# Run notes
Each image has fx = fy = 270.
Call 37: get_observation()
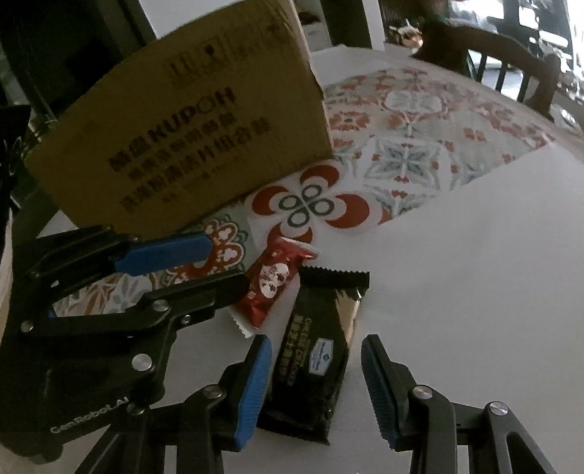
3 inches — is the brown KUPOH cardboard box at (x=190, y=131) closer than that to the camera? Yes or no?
no
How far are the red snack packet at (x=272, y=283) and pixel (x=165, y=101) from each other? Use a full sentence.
The segment joining the red snack packet at (x=272, y=283) and pixel (x=165, y=101) has a length of 5.5 inches.
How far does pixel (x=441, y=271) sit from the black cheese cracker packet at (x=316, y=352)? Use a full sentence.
The segment joining the black cheese cracker packet at (x=316, y=352) and pixel (x=441, y=271) has a length of 3.3 inches.
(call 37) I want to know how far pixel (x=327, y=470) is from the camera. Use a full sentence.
Pixel (x=327, y=470) has a depth from the camera of 3.5 inches.
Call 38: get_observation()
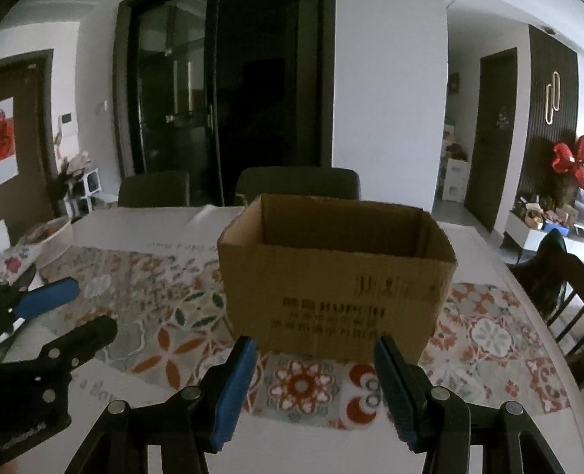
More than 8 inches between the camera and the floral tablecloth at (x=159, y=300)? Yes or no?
yes
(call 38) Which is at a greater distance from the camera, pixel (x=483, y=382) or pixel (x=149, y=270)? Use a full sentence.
Of pixel (x=483, y=382) and pixel (x=149, y=270), the one with the larger depth is pixel (x=149, y=270).
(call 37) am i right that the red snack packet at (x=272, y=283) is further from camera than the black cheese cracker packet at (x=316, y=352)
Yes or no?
yes
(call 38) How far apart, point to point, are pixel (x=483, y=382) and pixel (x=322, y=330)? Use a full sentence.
The distance from pixel (x=483, y=382) to pixel (x=322, y=330) is 8.7 inches.
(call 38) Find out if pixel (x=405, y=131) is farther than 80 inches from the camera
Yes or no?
no
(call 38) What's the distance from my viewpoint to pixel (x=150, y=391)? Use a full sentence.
Pixel (x=150, y=391) sits 9.9 inches from the camera.
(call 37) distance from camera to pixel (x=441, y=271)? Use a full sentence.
Pixel (x=441, y=271) sits 5.3 inches from the camera.
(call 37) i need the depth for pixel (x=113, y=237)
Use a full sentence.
Pixel (x=113, y=237) lies at roughly 5.0 inches from the camera.
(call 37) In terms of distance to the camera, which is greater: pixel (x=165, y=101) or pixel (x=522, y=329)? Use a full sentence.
Of pixel (x=165, y=101) and pixel (x=522, y=329), the one sitting further away is pixel (x=165, y=101).
